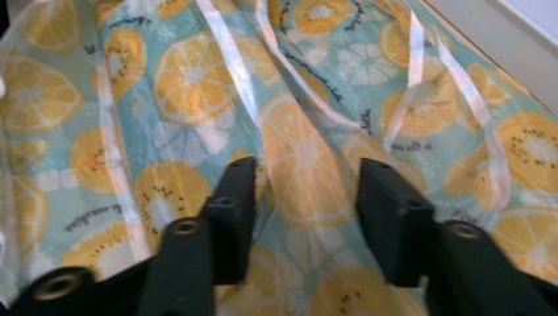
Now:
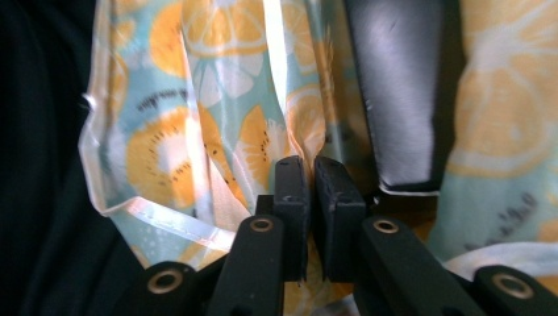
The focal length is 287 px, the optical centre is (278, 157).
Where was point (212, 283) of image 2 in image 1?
on the gripper
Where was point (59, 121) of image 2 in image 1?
out of view
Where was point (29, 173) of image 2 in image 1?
out of view
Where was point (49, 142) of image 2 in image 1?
out of view
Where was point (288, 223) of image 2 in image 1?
on the gripper
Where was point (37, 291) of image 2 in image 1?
out of view
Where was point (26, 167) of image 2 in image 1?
out of view
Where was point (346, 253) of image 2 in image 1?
on the gripper
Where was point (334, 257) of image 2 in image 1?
on the gripper
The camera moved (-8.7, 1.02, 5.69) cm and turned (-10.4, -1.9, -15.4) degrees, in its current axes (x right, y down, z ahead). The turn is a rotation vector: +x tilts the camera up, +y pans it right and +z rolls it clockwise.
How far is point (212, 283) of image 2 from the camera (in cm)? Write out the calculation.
Match in image 1: it moves with the camera, so can't triangulate
Estimated depth ~ 6.1 cm
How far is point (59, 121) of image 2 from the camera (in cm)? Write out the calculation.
Match in image 1: out of view, so can't triangulate
Estimated depth ~ 18.2 cm
